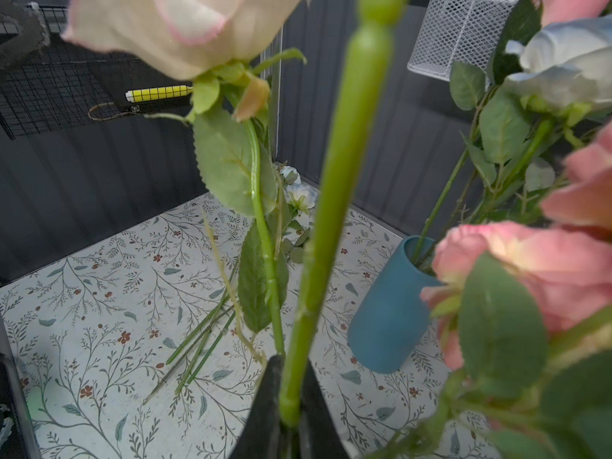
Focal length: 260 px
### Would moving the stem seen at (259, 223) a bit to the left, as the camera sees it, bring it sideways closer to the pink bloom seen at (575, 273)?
no

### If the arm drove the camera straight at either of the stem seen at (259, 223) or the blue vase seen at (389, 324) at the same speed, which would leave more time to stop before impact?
the blue vase

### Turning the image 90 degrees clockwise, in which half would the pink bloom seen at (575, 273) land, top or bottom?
bottom

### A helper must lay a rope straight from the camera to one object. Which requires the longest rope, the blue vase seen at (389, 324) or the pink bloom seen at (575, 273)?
the blue vase

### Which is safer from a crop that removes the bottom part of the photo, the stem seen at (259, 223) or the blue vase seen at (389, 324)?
the stem

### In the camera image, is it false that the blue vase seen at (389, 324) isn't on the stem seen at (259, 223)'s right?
yes

